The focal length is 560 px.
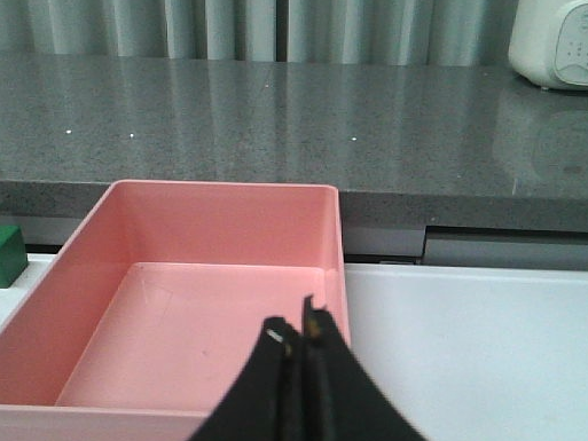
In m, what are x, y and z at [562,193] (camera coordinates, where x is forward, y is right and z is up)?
(0.615, 0.289, 0.030)

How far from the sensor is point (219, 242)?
2.053 ft

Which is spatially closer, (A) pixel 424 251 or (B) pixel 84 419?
(B) pixel 84 419

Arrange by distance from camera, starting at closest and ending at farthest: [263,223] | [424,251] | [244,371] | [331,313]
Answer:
1. [244,371]
2. [331,313]
3. [263,223]
4. [424,251]

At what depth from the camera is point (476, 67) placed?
3.795 feet

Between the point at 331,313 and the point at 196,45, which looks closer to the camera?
the point at 331,313

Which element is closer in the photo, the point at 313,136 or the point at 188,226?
the point at 188,226

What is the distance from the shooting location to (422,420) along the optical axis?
45.5 cm

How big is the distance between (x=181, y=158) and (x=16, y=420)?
0.404m

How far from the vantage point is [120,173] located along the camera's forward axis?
0.639 metres

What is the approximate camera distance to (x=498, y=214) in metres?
0.615

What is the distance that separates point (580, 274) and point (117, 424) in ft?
1.743

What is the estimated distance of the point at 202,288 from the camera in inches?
23.61

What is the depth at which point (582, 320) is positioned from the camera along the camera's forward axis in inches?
22.49

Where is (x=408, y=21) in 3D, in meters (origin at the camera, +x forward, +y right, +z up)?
(1.131, 0.230, 0.401)

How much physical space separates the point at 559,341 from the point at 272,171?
343mm

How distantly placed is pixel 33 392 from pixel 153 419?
0.484 feet

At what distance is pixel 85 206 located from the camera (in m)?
0.629

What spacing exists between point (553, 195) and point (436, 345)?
0.219m

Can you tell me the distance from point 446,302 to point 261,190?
225 millimetres

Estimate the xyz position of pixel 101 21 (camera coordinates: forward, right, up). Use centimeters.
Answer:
(119.2, -41.0, 42.4)

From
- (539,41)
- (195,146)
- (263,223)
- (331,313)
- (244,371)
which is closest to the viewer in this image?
(244,371)

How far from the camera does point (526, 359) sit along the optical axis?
519 millimetres
